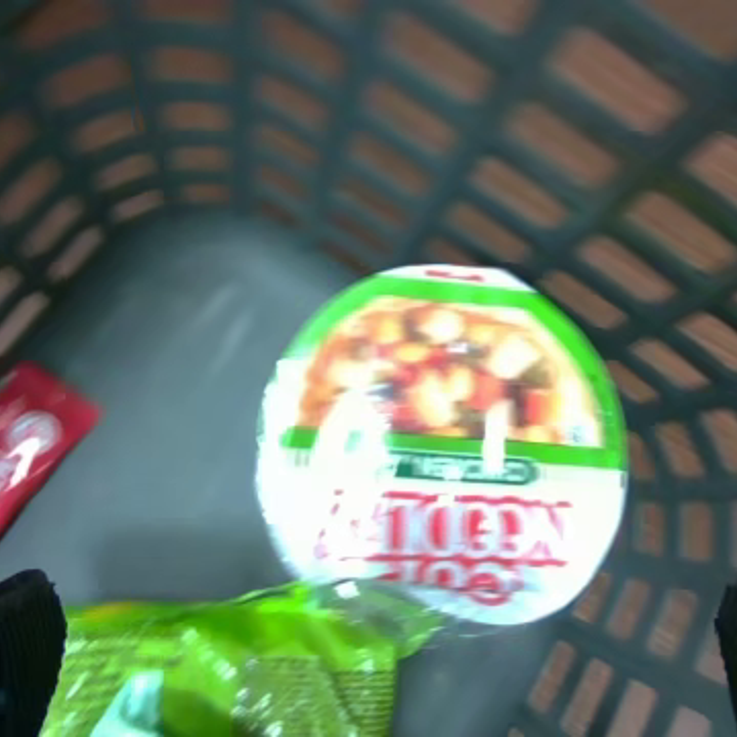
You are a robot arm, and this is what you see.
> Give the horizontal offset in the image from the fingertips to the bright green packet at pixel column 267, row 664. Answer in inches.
Roughly 1.6in left for the bright green packet at pixel column 267, row 664.
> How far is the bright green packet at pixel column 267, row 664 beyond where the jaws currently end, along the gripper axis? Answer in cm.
8.1cm or so.
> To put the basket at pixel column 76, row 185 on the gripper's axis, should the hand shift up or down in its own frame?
In the end effector's frame, the vertical direction toward the basket at pixel column 76, row 185 is up.
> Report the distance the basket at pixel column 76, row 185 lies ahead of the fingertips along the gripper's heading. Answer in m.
0.147m from the fingertips.
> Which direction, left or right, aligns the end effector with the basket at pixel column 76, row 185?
Left, I think.
